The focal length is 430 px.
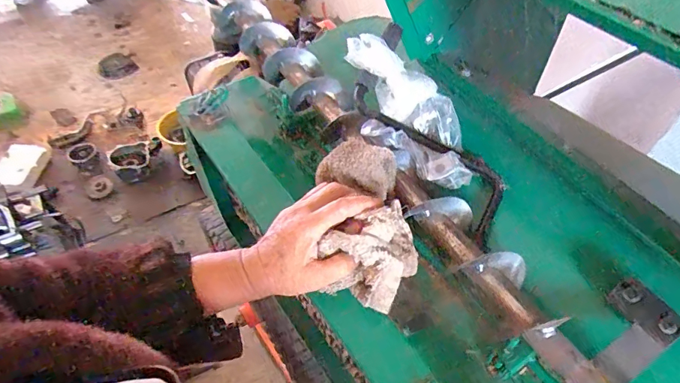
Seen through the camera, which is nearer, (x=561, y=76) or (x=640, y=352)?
(x=640, y=352)

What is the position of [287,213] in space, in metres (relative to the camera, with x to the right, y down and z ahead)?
(-0.051, 0.023, 0.442)

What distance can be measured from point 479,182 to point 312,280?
231 millimetres

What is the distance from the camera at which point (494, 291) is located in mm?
406

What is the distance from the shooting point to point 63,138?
238.2 cm

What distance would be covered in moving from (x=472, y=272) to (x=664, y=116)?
998mm

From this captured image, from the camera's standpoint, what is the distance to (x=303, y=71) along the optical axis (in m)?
0.681

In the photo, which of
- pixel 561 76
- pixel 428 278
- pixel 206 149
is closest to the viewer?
pixel 428 278

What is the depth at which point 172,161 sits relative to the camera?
7.296 feet

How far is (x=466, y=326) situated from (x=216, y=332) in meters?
0.265

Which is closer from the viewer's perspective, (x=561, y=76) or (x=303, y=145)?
(x=303, y=145)

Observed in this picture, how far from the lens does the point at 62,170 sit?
214.6 centimetres

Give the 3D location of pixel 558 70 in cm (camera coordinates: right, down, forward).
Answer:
(61.5, -34.0, 118.6)

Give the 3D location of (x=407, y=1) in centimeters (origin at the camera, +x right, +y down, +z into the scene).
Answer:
(8.7, -23.8, 55.3)

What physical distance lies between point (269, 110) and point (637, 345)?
0.618m

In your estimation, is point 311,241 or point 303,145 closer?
point 311,241

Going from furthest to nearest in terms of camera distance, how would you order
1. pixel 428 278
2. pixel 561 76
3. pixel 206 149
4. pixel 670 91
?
pixel 561 76, pixel 670 91, pixel 206 149, pixel 428 278

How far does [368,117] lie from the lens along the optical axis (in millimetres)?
518

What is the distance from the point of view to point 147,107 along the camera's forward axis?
2.640m

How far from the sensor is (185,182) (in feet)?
7.320

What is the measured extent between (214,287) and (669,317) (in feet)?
1.363

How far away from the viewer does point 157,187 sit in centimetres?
222.2

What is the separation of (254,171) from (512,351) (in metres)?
0.450
